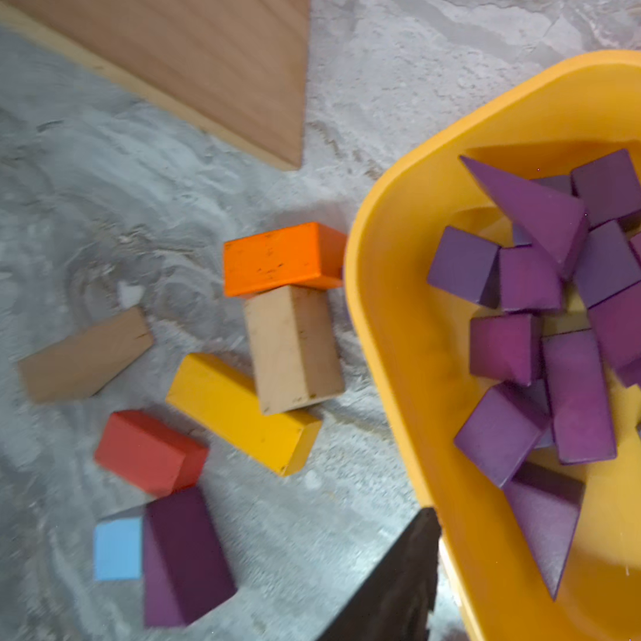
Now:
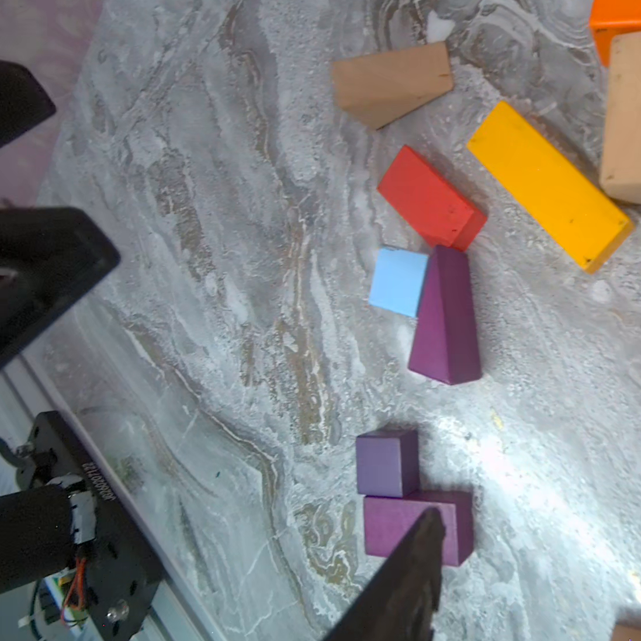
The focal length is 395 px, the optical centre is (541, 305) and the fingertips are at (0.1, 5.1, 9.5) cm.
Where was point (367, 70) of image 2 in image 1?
[61, 358]
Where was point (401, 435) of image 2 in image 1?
out of view
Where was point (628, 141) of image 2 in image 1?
[272, 378]
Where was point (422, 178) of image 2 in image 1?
[133, 439]
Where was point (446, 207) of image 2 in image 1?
[160, 459]
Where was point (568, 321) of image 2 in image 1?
[294, 513]
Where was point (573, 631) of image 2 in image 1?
out of view
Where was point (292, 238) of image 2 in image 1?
[25, 526]
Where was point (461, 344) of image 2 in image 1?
[200, 576]
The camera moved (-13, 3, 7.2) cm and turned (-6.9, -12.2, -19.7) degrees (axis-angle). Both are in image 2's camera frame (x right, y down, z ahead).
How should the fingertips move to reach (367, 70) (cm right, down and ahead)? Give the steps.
Same point in image 1: (61, 358)
Lens distortion: small
With the camera's turn undone = (61, 358) rotated by (6.9, 12.2, 19.7) degrees = (238, 183)
Disparity in x = 238 - 367 = -129 px
Pixels from centre = 238 - 541 = -303 px
Depth = (focal length * move right - pixels from centre * move ahead) / disparity = (395 * (-13) - (-303) * 7.2) / (-129) = (-5135 - (-2181.6)) / (-129) = -2953.4 / (-129) = 22.9 cm
Right of the camera ~ -10.1 cm
Down from the camera ~ -12.7 cm
Offset = (right, down, depth) - fingertips = (-10.1, -12.7, 22.9) - (0.1, 5.1, 9.5) = (-10.2, -17.8, 13.4) cm
Would closing now pinch that exact spot? no
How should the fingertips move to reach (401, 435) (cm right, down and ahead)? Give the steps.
Same point in image 1: out of view, so can't triangulate
Estimated depth ~ 21.0 cm
Right of the camera ~ -7.4 cm
Down from the camera ~ 6.5 cm
Offset = (right, down, depth) - fingertips = (-7.4, 6.5, 21.0) - (0.1, 5.1, 9.5) = (-7.5, 1.4, 11.5) cm
Would closing now pinch that exact spot? no
